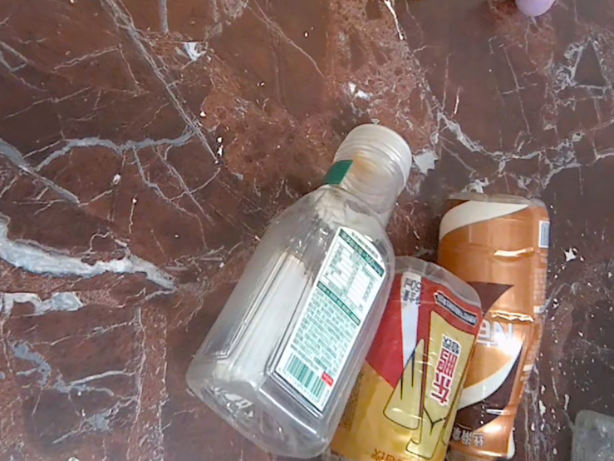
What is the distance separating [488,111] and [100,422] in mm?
327

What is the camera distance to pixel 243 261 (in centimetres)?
29.7

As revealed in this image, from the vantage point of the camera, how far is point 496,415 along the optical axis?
342 mm

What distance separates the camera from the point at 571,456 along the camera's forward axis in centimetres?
44.3

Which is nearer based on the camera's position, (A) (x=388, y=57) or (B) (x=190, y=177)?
(B) (x=190, y=177)

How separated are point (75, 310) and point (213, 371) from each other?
2.71 inches

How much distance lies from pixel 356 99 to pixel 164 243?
15.3cm

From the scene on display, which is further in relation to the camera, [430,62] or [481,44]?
[481,44]

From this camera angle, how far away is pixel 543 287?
0.341m

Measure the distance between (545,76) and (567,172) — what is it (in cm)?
7.3

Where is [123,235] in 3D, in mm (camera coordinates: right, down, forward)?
(-89, 2, 259)

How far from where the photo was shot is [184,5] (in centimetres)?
28.6

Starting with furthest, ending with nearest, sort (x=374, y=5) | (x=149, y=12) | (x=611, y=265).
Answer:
1. (x=611, y=265)
2. (x=374, y=5)
3. (x=149, y=12)

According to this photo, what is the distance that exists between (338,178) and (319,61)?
0.265 ft

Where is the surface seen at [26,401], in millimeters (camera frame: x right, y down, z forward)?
(-121, 68, 231)

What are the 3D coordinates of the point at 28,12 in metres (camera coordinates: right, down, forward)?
(-0.131, -0.095, 0.239)

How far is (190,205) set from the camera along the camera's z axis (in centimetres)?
28.1

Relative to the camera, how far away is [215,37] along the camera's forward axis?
29.7 cm

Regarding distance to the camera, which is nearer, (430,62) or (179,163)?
(179,163)

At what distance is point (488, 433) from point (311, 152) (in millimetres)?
177

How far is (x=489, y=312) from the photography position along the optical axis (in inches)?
13.06

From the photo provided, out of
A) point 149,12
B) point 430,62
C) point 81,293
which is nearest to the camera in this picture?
point 81,293

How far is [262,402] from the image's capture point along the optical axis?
0.226 m
